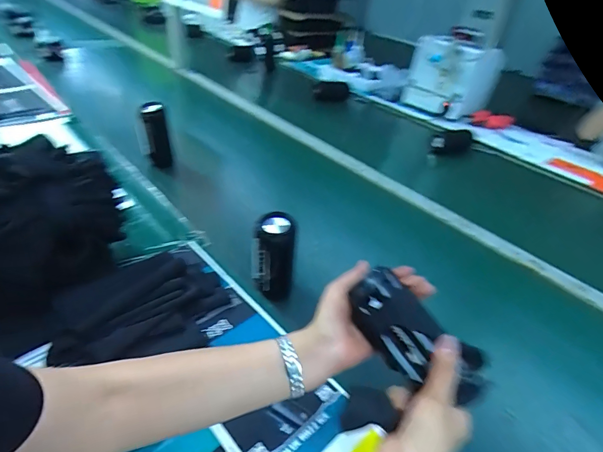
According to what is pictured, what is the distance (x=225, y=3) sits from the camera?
3.725ft

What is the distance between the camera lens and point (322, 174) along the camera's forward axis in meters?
1.004

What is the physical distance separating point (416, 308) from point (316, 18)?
6.750ft

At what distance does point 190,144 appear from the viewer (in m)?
1.224

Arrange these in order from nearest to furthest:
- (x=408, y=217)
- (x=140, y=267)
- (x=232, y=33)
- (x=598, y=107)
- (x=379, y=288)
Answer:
(x=379, y=288)
(x=140, y=267)
(x=408, y=217)
(x=598, y=107)
(x=232, y=33)

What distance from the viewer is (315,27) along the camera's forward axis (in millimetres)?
2074

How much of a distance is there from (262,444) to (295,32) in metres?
1.949

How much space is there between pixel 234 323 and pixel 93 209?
0.846 ft

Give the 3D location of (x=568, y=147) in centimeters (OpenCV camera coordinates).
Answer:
(91.1, -26.9, 127.1)

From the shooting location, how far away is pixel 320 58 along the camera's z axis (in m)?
1.628

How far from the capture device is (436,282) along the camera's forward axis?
850 mm

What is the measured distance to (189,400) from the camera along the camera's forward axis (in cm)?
34.9

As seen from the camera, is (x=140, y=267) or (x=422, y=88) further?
(x=422, y=88)

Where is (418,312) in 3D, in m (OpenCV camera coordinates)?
(0.131, 0.097, 0.416)

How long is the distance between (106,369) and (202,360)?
3.38 inches

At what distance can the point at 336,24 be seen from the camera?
2.216 meters

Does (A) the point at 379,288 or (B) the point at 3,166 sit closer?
(A) the point at 379,288

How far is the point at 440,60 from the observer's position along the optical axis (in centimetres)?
122.4

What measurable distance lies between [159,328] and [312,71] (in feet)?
3.902

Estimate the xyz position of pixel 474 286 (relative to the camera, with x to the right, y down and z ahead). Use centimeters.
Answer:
(36.9, 13.0, 79.4)

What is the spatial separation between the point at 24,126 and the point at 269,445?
0.898 m

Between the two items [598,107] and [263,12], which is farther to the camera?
[263,12]

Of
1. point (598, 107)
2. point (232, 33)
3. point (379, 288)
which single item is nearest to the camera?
point (379, 288)
